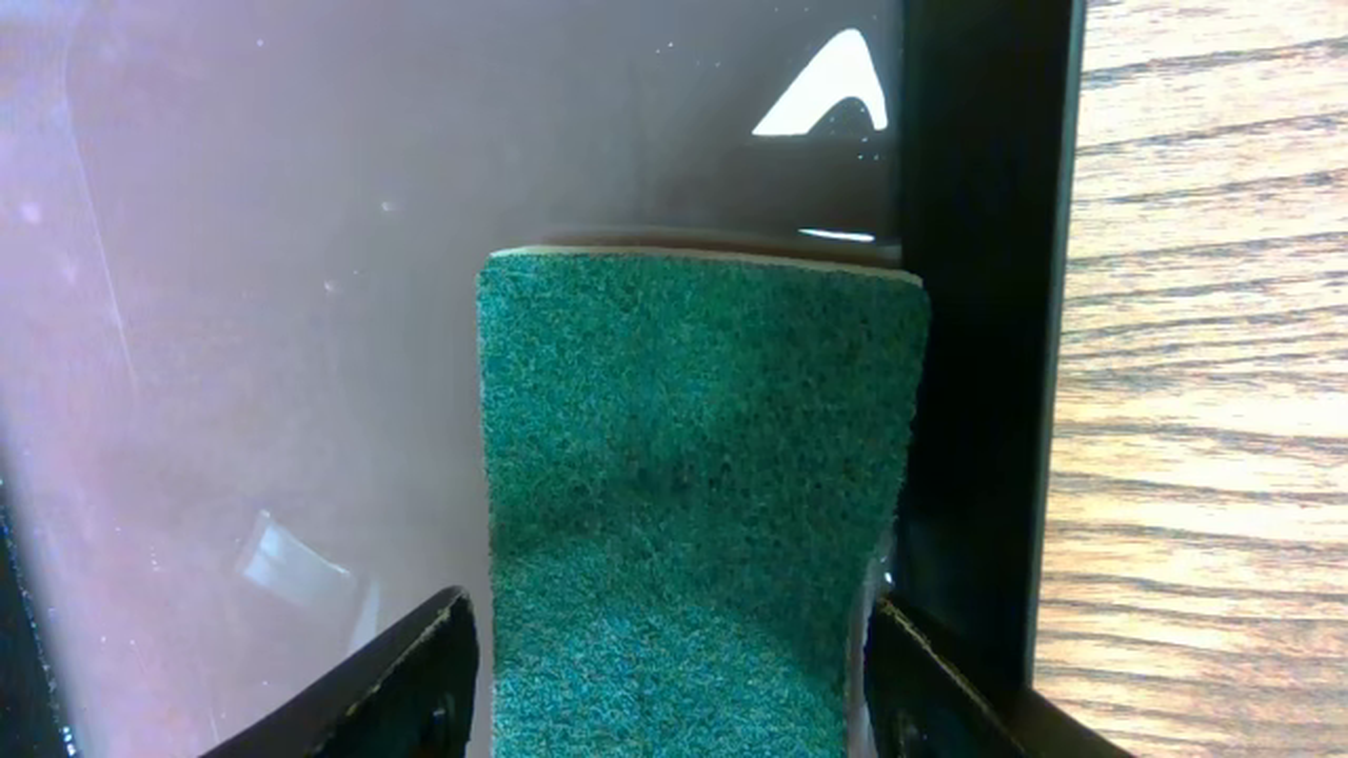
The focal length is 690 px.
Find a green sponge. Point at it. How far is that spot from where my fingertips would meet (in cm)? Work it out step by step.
Where the fingertips would meet: at (666, 627), depth ≈ 9.5 cm
Green sponge: at (700, 375), depth ≈ 8.4 cm
Forward = object depth − fingertip depth = 8.4 − 9.5 = -1.1 cm
Right of the fingertips ≈ 0.4 cm
Down from the fingertips ≈ -3.5 cm
Distance = √(forward² + right² + down²) = √((-1.1)² + 0.4² + (-3.5)²) = 3.7 cm
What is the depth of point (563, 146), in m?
0.11
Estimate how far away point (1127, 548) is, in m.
0.11
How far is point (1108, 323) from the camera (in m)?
0.11
